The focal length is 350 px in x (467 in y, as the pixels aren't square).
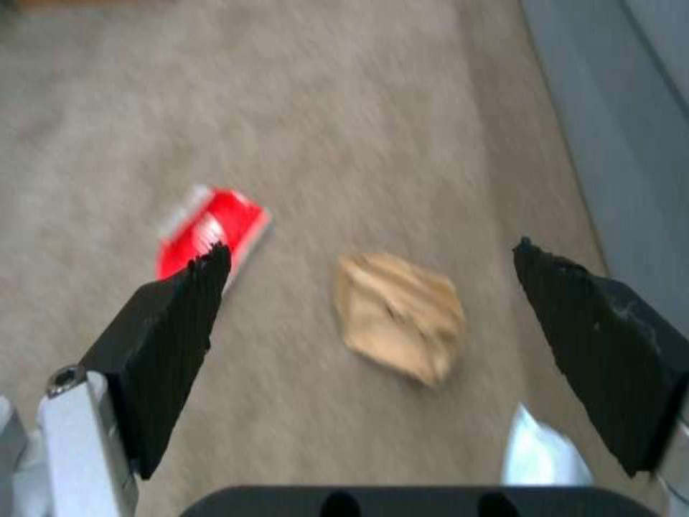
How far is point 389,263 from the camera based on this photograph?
0.426m

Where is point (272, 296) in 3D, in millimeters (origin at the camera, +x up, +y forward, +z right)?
(-36, 472, -99)

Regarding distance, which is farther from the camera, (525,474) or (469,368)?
(469,368)

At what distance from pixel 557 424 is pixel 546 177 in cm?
27.9

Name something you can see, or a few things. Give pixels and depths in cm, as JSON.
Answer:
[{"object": "bag", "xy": [399, 316], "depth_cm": 39.9}]

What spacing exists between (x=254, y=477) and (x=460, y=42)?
2.184 ft

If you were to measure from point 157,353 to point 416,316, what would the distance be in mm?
339

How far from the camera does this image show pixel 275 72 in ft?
2.234

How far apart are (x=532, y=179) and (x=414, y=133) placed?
0.191 m

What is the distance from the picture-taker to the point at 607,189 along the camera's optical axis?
437 millimetres

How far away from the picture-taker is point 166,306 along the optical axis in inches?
3.32

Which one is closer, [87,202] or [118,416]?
[118,416]

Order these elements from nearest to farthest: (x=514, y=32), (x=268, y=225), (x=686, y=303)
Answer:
1. (x=686, y=303)
2. (x=268, y=225)
3. (x=514, y=32)

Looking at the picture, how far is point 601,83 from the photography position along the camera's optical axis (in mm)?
443

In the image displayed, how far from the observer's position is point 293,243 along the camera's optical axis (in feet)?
1.660

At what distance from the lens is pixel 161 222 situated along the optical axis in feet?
1.770

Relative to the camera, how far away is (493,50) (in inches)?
25.93

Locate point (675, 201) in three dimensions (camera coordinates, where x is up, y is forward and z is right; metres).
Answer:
(0.043, 0.332, 0.317)
